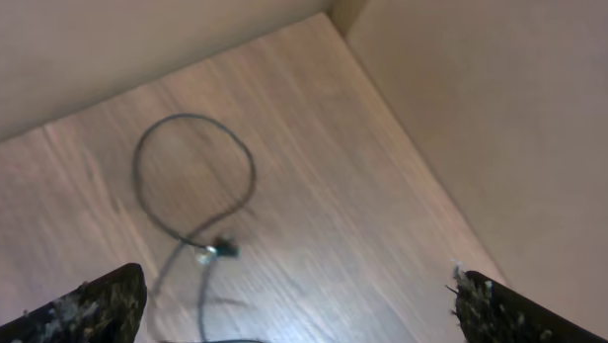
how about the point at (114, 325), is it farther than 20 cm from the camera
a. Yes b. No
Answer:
b
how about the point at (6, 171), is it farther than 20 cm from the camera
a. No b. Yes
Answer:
b
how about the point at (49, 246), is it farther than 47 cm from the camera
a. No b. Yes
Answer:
a
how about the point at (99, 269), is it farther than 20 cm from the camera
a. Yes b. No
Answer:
a
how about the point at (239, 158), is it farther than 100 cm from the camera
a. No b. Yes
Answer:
a
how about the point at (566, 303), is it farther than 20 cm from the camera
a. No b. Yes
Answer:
b
